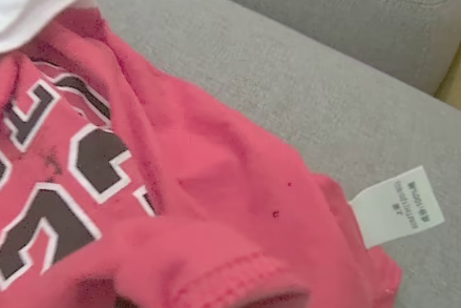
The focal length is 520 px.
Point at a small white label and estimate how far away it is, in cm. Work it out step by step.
Location: (398, 207)
Endpoints: (384, 179), (407, 236)
Apparent size = √((407 − 384)² + (236 − 179)²) = 61 px
Actual size ≈ 2.6 cm
Depth = focal length × actual size ÷ apparent size = 520 × 2.6 ÷ 61 = 22.2 cm
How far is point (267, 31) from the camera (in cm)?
33.5
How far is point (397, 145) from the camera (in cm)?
28.9
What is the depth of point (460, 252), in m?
0.25
